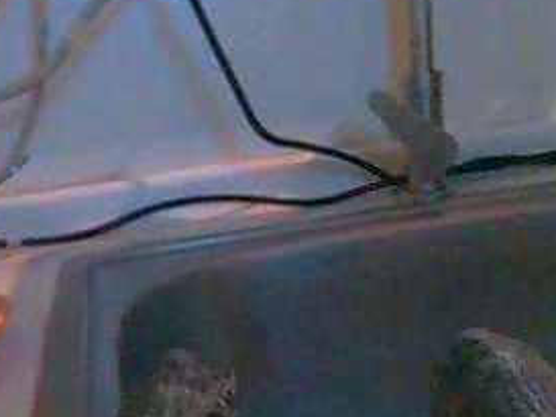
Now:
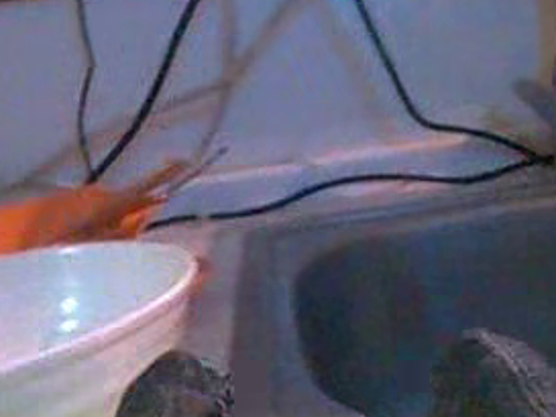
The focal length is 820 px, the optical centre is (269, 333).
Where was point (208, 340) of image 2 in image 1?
[6, 405]
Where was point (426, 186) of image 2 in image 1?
[272, 208]
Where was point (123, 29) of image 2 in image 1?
out of view
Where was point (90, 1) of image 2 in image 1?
out of view
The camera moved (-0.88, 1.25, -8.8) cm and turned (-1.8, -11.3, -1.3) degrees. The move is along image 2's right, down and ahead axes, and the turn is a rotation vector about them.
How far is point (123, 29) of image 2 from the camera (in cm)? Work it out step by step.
Same point in image 1: out of view, so can't triangulate
Depth by eye ~ 63.5 cm
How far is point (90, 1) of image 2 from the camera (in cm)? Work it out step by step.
Same point in image 1: out of view, so can't triangulate
Depth by eye ~ 62.9 cm
